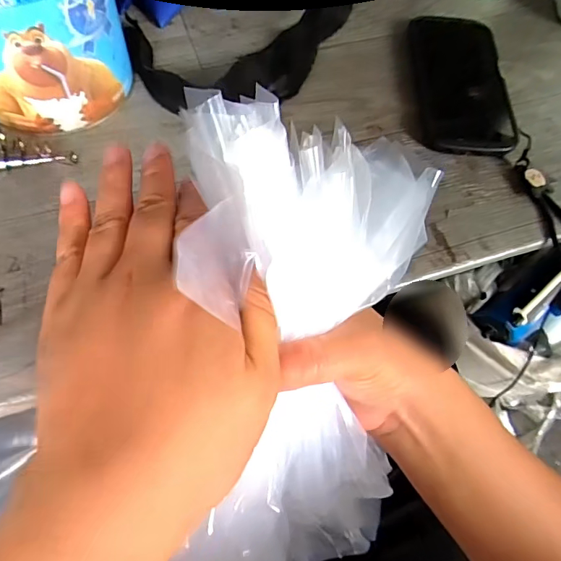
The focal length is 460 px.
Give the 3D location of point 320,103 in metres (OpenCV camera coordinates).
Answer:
(0.036, -0.157, 0.404)

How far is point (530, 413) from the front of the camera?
1003 millimetres

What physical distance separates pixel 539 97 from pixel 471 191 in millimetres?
142

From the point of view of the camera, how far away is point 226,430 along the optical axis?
0.150 meters

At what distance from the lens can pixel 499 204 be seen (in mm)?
364

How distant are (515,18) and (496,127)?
178mm

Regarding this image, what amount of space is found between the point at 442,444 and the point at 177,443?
0.509 feet

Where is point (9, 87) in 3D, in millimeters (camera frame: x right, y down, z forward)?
(-191, -137, 323)

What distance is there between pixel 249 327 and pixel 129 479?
2.32 inches

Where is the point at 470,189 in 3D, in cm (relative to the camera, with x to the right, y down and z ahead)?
(15.4, -7.4, 37.0)

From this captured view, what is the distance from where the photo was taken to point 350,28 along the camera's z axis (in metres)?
0.446

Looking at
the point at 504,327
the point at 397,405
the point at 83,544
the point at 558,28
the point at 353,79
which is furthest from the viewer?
the point at 504,327

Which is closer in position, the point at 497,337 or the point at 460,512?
the point at 460,512

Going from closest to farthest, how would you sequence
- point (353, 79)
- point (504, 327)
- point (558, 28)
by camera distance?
1. point (353, 79)
2. point (558, 28)
3. point (504, 327)

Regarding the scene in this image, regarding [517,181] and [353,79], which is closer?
[517,181]

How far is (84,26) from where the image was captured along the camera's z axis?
0.313 m

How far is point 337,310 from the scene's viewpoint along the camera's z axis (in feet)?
0.632

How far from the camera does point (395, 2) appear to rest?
0.480 metres

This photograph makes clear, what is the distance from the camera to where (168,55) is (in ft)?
1.352

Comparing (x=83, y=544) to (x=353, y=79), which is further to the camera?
(x=353, y=79)

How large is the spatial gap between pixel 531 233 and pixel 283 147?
0.899ft

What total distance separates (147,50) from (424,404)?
1.219 feet

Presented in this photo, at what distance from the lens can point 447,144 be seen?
381 mm
